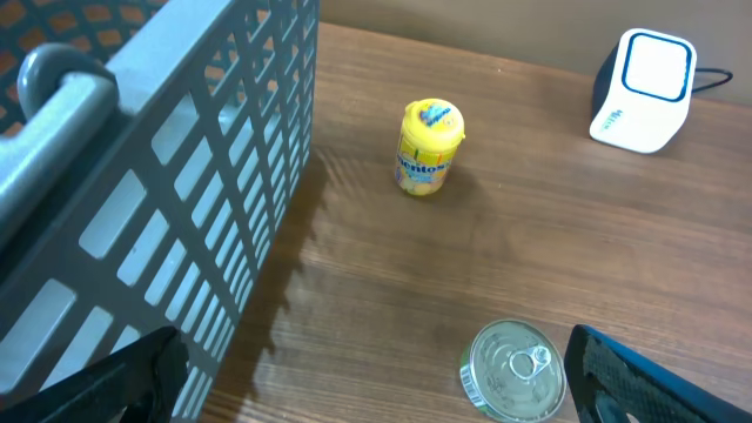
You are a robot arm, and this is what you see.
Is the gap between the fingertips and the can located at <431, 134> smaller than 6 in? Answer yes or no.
no
